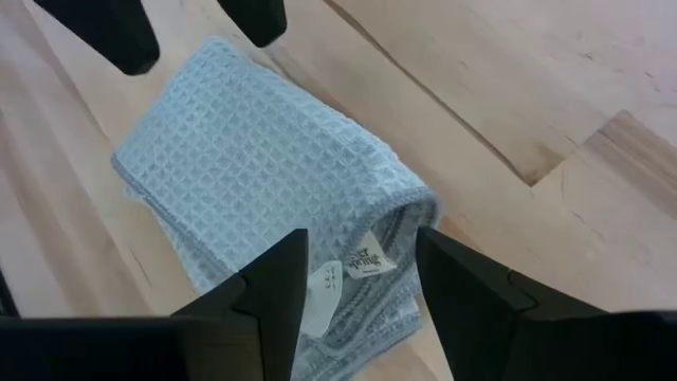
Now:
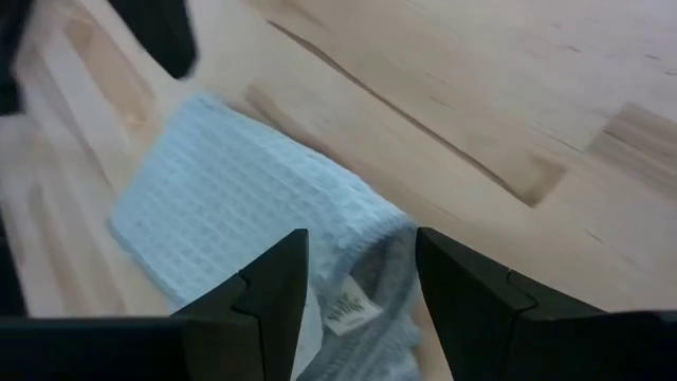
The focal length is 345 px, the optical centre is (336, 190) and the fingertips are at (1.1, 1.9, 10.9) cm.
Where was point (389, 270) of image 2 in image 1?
[403, 230]
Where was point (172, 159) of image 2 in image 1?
[191, 105]
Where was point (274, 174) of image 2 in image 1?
[307, 133]
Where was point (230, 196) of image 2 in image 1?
[255, 149]
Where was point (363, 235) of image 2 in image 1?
[392, 197]
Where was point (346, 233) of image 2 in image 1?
[376, 192]
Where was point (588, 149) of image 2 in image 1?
[584, 144]
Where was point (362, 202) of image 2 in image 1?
[392, 170]
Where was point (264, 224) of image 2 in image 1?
[292, 179]
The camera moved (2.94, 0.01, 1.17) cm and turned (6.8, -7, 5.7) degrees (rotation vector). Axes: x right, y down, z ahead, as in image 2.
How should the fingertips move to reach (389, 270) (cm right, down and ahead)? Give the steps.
Same point in image 1: (403, 230)
Lens distortion: small
Without the rotation = (403, 230) rotated by (-6.8, 7, -5.7) degrees = (456, 265)
Parallax in x = 456 − 389 = 67 px
Pixels from centre = 456 − 336 = 120 px
Depth = (focal length × move right − pixels from centre × move ahead) / parallax = (345 × 2.94 − 120 × 1.17) / 67 = (1014.3 − 140.4) / 67 = 873.9 / 67 = 13.0 cm
Right of the camera = (x − centre x) × depth / focal length = (389 − 336) × 13.0 / 345 = 2.0 cm
Down from the camera = (y − centre y) × depth / focal length = (270 − 190) × 13.0 / 345 = 3.0 cm
From the fingertips = (right, down, depth) − fingertips = (2.0, 3.0, 13.0) − (1.1, 1.9, 10.9) = (0.9, 1.1, 2.1) cm
Between the fingers? no
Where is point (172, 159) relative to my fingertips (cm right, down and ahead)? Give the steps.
Same point in image 1: (191, 105)
Lens distortion: small
Without the rotation = (191, 105) rotated by (-6.8, 7, -5.7) degrees = (235, 162)
Parallax in x = 235 − 172 = 63 px
Pixels from centre = 235 − 336 = -101 px
Depth = (focal length × move right − pixels from centre × move ahead) / parallax = (345 × 2.94 − (-101) × 1.17) / 63 = (1014.3 − (-118.17)) / 63 = 1132.47 / 63 = 18.0 cm
Right of the camera = (x − centre x) × depth / focal length = (172 − 336) × 18.0 / 345 = -8.6 cm
Down from the camera = (y − centre y) × depth / focal length = (159 − 190) × 18.0 / 345 = -1.6 cm
From the fingertips = (right, down, depth) − fingertips = (-8.6, -1.6, 18.0) − (1.1, 1.9, 10.9) = (-9.7, -3.5, 7.1) cm
Between the fingers? no
